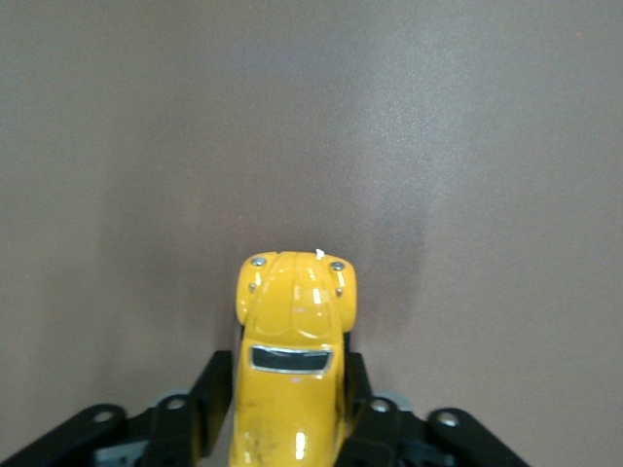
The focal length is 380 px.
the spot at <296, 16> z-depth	15.7 centimeters
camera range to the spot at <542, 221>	15.7 centimeters
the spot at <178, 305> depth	15.8 centimeters
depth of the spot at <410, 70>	15.7 centimeters
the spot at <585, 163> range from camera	15.6 centimeters
